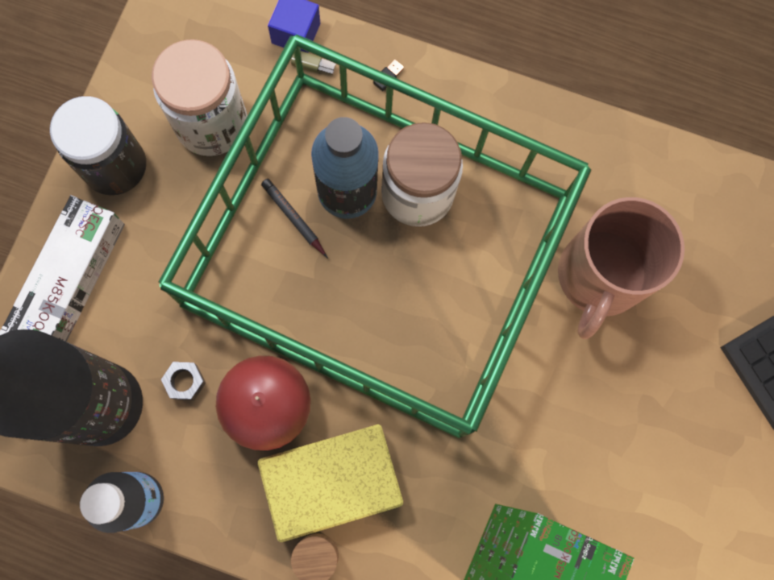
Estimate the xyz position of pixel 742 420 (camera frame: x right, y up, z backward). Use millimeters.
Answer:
(326, -120, -796)

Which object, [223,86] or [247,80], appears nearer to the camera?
[223,86]

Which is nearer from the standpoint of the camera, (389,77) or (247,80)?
(389,77)

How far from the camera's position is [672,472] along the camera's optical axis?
0.79 m

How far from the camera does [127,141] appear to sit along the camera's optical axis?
76.3 cm

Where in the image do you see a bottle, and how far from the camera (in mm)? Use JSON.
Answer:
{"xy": [122, 501], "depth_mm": 668}

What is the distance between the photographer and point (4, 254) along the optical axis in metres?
1.70

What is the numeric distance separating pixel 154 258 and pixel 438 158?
285 millimetres

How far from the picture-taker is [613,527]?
77.4 cm

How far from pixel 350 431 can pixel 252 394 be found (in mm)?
113

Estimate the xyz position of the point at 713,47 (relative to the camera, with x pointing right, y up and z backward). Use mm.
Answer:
(688, 510, -1825)

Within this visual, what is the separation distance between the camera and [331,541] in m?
0.75

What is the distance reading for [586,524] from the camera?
0.77 meters

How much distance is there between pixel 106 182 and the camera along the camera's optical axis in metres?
0.79

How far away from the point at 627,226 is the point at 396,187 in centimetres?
22.0

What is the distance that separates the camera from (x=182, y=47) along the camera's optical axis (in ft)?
2.44

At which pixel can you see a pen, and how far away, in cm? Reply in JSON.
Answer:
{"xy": [293, 215], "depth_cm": 81.6}

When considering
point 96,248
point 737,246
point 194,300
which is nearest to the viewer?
point 194,300

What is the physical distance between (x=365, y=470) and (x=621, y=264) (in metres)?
0.31
